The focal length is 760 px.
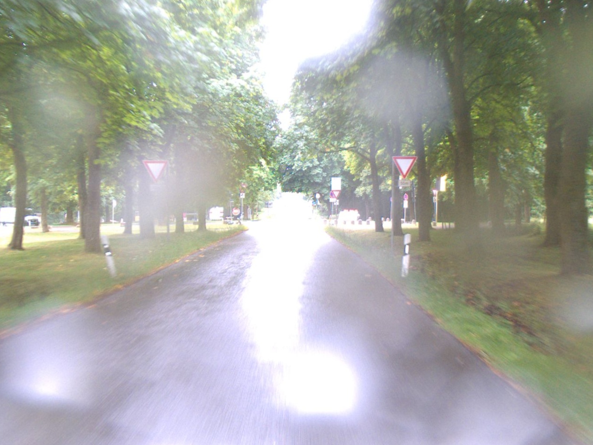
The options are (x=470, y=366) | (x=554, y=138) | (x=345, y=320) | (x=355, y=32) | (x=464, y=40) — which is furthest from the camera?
(x=554, y=138)

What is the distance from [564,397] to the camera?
6064 mm

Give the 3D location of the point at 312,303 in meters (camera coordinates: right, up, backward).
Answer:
(0.26, -1.23, -12.05)

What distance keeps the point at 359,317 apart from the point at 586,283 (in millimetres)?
6328

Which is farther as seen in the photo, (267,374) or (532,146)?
(532,146)

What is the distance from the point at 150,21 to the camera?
52.4ft

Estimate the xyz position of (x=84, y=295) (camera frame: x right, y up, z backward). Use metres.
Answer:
(-3.76, -1.22, -13.57)

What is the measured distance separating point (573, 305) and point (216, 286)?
6595 mm

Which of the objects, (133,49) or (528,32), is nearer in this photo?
(133,49)

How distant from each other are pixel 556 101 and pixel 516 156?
46.2ft

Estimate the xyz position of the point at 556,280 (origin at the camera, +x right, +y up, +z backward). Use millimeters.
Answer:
(5379, -1136, -15573)

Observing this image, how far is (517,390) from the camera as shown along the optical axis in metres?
6.62

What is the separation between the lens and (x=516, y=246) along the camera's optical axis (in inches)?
1164

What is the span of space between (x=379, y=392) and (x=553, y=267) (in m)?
13.9

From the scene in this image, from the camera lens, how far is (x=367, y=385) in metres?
6.60

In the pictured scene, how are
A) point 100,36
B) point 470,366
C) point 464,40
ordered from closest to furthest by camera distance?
point 470,366
point 100,36
point 464,40

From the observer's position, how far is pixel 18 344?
919cm

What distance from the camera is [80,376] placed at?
720 cm

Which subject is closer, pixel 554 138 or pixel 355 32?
pixel 355 32

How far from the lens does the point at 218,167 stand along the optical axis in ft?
154

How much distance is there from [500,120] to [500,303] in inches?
1040

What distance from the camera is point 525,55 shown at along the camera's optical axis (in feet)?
71.7

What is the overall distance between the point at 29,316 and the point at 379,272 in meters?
9.38
